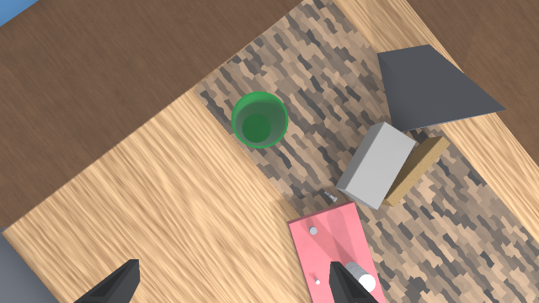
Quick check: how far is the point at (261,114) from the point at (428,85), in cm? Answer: Approximately 23.3 cm.
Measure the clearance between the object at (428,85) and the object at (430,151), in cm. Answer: Approximately 1.7 cm.
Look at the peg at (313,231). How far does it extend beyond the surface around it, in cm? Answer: Approximately 0.9 cm.
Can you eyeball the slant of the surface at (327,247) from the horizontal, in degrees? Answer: Approximately 0°.
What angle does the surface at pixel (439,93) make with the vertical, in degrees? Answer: Approximately 48°.
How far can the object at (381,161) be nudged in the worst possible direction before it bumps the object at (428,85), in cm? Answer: Approximately 1.0 cm.
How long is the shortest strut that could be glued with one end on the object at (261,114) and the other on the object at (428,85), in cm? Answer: Approximately 17.4 cm.
